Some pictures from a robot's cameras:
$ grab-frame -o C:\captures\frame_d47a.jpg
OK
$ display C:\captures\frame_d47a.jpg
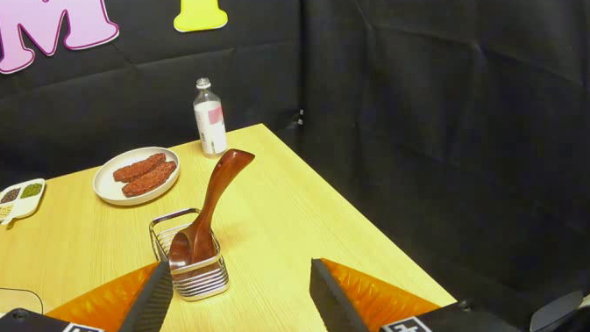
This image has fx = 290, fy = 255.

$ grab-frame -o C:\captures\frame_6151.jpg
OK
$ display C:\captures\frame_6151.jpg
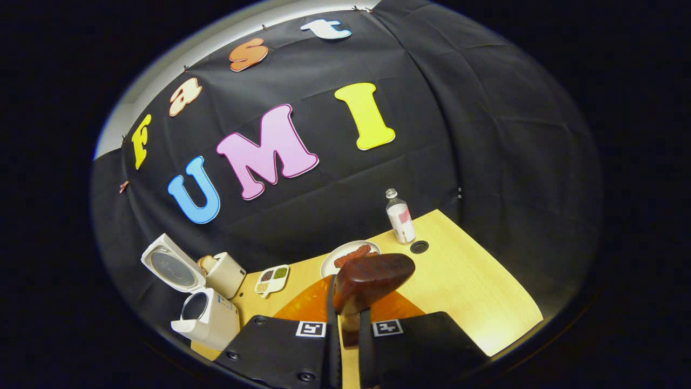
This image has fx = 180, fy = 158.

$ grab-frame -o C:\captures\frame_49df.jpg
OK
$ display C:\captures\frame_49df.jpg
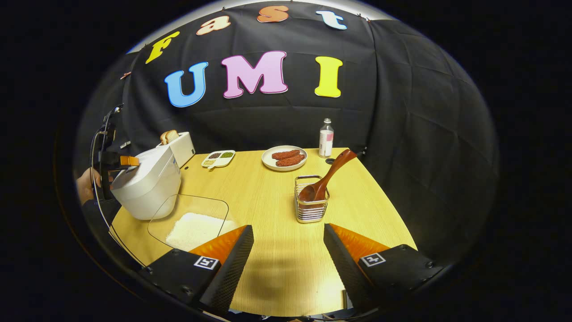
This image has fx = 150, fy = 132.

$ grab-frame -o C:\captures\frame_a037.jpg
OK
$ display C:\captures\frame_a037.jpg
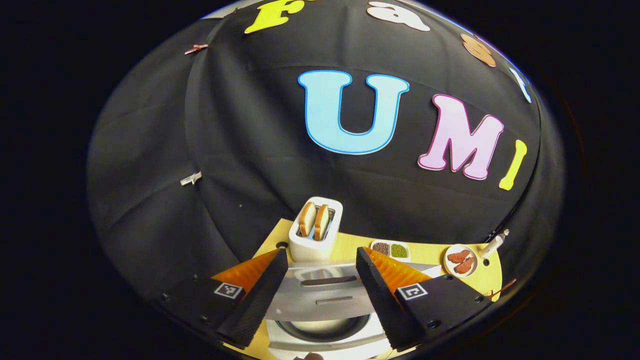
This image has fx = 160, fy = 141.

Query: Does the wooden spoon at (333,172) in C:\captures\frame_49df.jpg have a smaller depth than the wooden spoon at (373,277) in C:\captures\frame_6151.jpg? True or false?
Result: False.
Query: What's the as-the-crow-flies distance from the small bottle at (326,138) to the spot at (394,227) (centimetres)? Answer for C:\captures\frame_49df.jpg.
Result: 47.4
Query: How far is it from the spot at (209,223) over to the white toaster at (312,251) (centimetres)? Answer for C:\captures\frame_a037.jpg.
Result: 62.0
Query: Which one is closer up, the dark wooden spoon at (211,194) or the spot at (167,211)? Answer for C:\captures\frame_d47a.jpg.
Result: dark wooden spoon at (211,194)
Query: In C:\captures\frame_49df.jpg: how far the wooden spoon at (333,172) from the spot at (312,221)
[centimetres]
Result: 15.0
